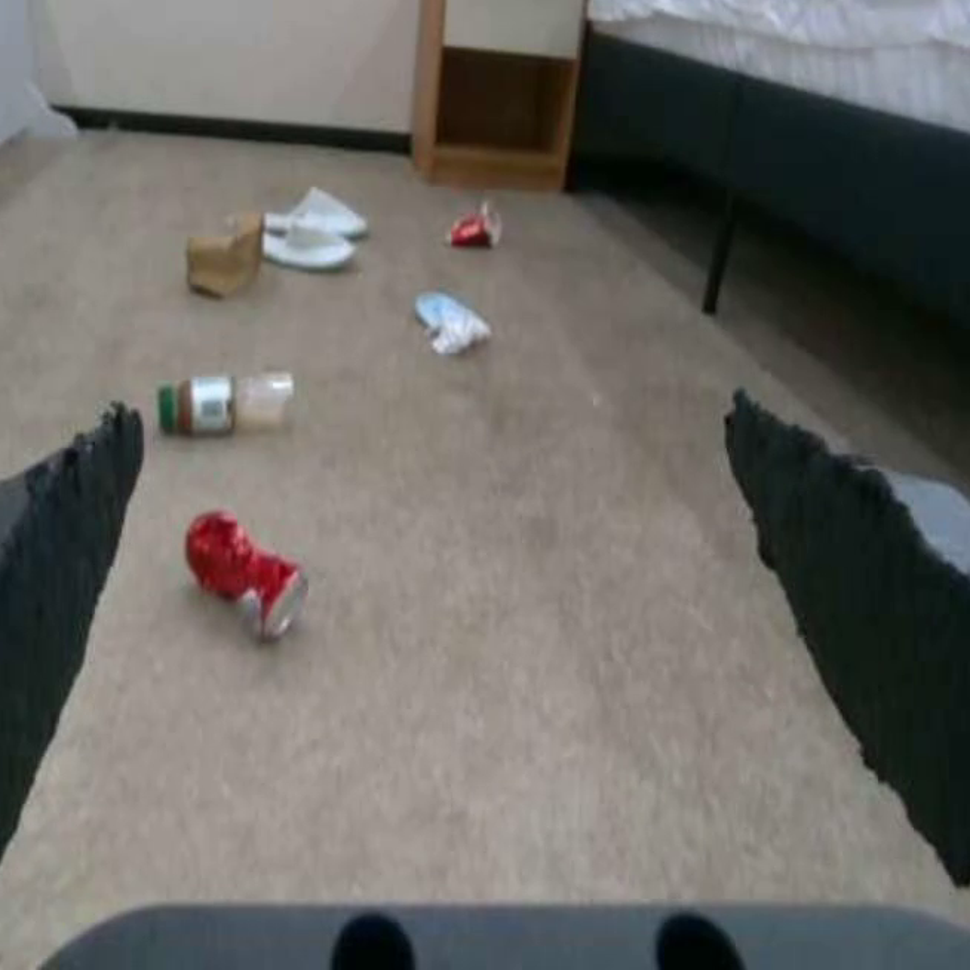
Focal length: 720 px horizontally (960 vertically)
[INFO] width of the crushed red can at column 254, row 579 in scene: 0.2 feet
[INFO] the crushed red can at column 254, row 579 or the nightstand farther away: the nightstand
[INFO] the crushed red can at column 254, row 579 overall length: 0.4 feet
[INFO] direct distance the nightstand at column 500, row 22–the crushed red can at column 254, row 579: 5.2 feet
